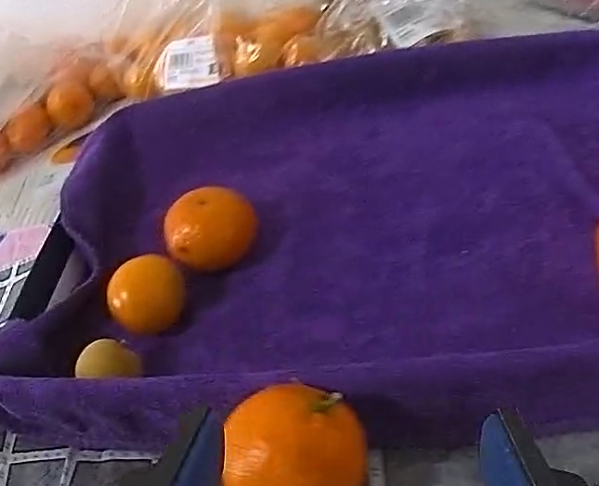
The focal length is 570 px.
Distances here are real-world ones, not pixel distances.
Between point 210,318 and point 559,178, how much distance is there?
0.553 feet

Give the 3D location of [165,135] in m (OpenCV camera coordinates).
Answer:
(-0.082, -0.065, 0.338)

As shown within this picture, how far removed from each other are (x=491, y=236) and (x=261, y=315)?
103mm

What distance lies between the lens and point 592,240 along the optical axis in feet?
0.696

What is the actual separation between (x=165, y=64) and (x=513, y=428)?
1.252ft

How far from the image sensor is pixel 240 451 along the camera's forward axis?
14.8 cm

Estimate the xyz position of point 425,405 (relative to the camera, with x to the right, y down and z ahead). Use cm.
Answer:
(3.9, 5.0, 16.8)

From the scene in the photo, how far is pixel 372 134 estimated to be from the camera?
0.309 metres

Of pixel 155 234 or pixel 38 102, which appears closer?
pixel 155 234

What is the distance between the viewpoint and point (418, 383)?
0.539 feet

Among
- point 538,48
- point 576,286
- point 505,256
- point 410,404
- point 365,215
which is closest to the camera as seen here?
point 410,404

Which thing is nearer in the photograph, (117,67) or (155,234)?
(155,234)

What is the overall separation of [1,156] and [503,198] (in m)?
0.383

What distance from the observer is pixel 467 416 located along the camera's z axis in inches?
6.63

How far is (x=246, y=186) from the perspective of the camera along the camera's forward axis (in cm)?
30.5

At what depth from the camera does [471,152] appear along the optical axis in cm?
27.4

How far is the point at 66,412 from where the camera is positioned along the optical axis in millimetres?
203
